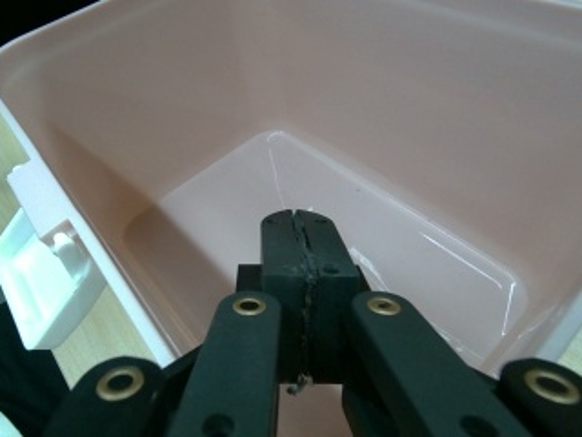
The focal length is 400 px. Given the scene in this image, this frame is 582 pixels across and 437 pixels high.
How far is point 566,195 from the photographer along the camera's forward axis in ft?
0.565

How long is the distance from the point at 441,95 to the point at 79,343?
0.224 meters

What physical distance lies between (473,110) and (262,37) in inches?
5.21

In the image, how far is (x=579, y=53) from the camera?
0.139 m

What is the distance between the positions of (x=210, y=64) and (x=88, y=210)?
112mm

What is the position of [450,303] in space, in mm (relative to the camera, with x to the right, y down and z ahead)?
(80, 43, 206)

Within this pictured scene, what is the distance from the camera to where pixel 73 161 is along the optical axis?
20.4 centimetres

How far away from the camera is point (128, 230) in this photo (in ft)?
0.822

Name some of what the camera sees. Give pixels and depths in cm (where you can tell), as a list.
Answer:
- glossy pink floor [239, 210]: 25.7 cm
- white latch [42, 264]

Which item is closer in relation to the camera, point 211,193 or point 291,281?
point 291,281

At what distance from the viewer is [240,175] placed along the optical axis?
0.908ft

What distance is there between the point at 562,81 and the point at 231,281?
17.2 cm

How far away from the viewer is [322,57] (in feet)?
0.729

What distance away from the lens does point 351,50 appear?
0.204 meters

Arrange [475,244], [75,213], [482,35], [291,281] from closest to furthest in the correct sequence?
[291,281] → [75,213] → [482,35] → [475,244]

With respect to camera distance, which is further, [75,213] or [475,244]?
[475,244]

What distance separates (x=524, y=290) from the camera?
20.7 cm

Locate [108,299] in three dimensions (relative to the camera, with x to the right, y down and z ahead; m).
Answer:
(-0.107, 0.047, 0.223)
